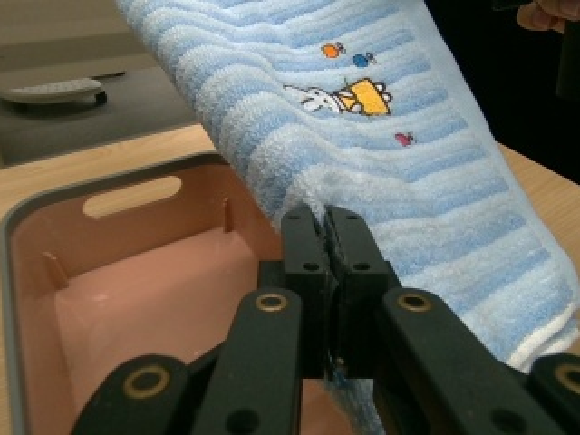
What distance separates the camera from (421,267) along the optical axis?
0.486 feet

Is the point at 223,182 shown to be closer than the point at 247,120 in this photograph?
No

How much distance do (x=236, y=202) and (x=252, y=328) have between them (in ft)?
1.03

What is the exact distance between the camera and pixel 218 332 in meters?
0.31

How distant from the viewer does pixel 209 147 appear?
51.8 centimetres

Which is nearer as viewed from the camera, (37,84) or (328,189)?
(328,189)

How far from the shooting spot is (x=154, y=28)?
0.17 metres

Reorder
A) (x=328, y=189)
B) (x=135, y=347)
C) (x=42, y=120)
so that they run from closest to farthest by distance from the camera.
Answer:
1. (x=328, y=189)
2. (x=135, y=347)
3. (x=42, y=120)

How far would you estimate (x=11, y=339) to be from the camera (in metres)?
0.20

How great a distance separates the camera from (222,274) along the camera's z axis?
0.36 m

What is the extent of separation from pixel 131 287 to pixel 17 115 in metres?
1.77

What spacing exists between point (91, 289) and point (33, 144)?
1487mm

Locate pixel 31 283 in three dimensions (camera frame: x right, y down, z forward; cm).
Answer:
(-18.4, 4.7, 27.4)

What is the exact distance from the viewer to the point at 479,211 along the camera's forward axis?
177mm

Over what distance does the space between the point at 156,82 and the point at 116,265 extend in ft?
6.17

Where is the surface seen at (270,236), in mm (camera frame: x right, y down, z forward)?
(-17, 17, 344)

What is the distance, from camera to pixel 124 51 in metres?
1.33
